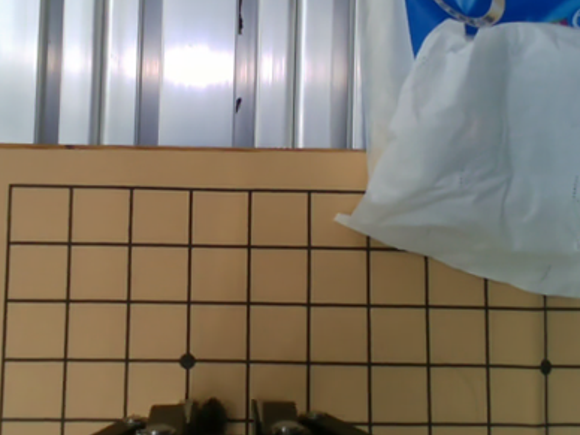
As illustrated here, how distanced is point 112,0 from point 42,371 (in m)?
0.15

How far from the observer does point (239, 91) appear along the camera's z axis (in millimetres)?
280

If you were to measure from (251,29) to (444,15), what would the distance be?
0.08 m

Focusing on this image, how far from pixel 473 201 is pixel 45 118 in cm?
16.9

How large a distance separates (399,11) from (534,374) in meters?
0.15

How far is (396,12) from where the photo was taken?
24.7 cm

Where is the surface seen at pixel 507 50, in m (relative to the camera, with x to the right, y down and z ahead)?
(0.071, -0.055, 0.232)

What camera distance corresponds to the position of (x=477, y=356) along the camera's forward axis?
27.6cm

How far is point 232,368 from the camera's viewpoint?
0.27 meters

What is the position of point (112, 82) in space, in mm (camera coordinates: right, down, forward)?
(-73, -55, 274)

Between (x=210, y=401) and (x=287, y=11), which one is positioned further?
(x=287, y=11)

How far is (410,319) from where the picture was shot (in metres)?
0.27

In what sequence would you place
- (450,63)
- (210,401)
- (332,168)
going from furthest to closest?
(332,168)
(210,401)
(450,63)

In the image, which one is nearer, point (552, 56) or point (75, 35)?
point (552, 56)

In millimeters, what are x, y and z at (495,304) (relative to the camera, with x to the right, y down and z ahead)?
(82, 35, 278)

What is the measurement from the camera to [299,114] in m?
0.28

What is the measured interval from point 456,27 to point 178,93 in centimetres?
11.1

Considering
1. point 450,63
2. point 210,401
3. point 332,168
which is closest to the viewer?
point 450,63

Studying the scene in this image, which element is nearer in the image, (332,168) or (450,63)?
(450,63)

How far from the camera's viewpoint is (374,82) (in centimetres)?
26.6

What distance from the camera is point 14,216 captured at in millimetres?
262

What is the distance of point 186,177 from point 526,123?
0.417ft

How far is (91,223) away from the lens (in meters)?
0.26
